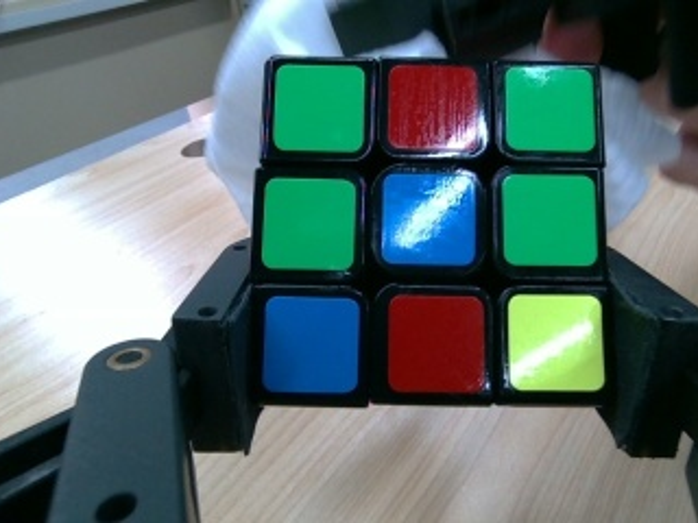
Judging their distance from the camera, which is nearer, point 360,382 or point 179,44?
point 360,382

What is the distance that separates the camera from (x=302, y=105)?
82 millimetres

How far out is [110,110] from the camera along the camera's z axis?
1509mm

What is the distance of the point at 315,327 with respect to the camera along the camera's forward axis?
0.268 feet

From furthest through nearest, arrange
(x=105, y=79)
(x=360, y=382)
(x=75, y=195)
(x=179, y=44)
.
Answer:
(x=179, y=44), (x=105, y=79), (x=75, y=195), (x=360, y=382)

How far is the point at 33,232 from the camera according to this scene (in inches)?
14.90

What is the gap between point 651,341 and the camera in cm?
6.9

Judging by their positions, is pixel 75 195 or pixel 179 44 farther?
pixel 179 44

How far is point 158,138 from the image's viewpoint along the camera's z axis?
51.5 cm

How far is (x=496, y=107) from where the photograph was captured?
3.21 inches

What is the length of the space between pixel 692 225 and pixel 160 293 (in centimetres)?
32.2

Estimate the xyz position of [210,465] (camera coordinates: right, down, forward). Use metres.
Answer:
(-0.056, 0.083, 0.193)

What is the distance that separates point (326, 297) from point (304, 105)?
3.3 centimetres

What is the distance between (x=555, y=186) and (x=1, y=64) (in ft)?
5.285

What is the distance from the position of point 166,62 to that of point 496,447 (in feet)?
5.676

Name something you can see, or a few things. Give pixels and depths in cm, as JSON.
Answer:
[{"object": "cube", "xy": [432, 229], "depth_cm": 8.2}]

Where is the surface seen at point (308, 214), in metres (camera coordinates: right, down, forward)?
(-0.007, -0.008, 0.083)

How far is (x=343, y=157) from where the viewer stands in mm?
83
